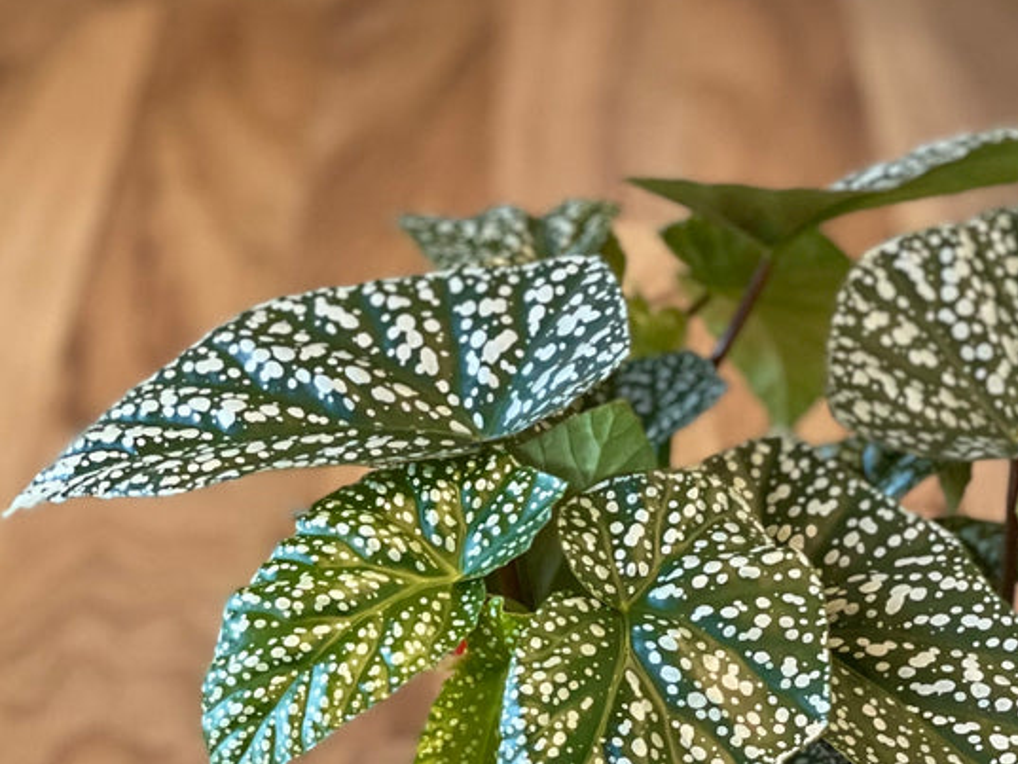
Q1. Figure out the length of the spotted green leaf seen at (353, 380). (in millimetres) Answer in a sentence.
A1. At its longest, the spotted green leaf seen at (353, 380) measures roughly 144 mm.

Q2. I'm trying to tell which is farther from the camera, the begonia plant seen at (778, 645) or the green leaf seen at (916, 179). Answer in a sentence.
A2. Of the begonia plant seen at (778, 645) and the green leaf seen at (916, 179), the one with the larger depth is the green leaf.

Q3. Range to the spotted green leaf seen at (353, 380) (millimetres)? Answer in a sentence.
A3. In this image, the depth of the spotted green leaf seen at (353, 380) is roughly 770 mm.

